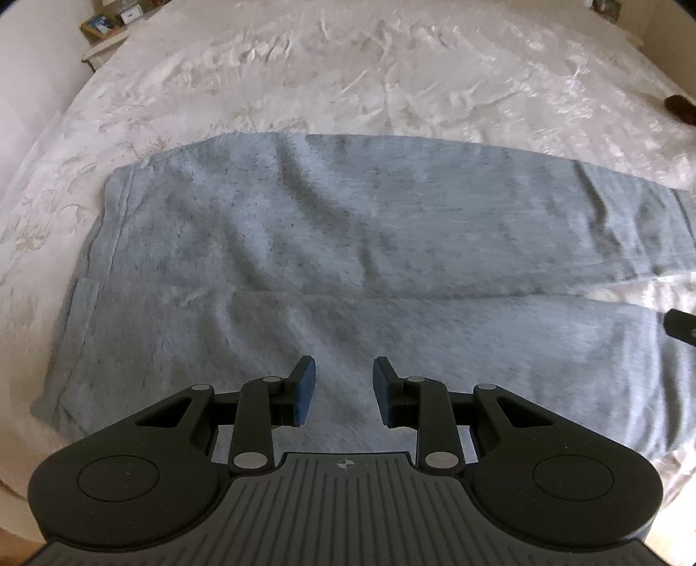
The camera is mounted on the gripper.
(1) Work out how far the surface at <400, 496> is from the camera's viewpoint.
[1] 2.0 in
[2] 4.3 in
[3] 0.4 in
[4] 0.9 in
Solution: 1
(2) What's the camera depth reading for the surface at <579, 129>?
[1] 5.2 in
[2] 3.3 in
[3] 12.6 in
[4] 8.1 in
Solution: 3
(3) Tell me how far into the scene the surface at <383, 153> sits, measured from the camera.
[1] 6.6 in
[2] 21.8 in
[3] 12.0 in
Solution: 3
